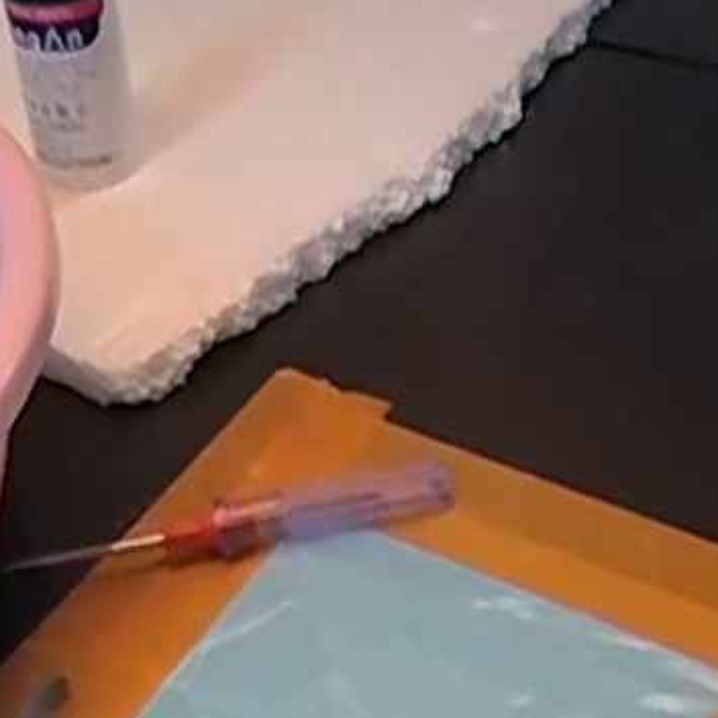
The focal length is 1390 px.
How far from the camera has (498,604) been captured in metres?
0.381

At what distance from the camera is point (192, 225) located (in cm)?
48.2

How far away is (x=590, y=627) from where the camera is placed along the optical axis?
372 mm

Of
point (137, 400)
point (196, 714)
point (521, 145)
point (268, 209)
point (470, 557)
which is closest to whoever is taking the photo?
point (196, 714)

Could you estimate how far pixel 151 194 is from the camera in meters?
0.490

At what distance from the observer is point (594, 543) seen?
15.52 inches

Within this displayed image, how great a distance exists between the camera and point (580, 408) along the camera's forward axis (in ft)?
1.547

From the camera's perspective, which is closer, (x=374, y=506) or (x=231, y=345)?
(x=374, y=506)

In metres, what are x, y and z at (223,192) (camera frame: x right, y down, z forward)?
(-0.049, -0.060, 0.500)

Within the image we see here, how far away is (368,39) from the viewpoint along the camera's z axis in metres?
0.583

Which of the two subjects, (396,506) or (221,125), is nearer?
(396,506)

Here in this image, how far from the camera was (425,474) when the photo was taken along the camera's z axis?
0.410 metres

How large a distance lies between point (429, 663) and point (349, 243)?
179 mm

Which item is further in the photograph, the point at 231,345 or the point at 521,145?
the point at 521,145

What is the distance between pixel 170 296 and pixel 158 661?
132 millimetres

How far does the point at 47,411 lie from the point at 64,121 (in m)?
0.108

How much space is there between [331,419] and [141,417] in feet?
0.204

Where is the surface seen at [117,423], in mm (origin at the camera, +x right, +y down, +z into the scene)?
(-78, 21, 446)

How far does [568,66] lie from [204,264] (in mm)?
203

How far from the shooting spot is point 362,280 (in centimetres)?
50.5

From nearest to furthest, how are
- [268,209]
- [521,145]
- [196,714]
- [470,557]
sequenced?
1. [196,714]
2. [470,557]
3. [268,209]
4. [521,145]

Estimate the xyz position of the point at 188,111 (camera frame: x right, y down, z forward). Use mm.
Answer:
(-66, -96, 537)

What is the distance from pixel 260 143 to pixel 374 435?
0.151 meters
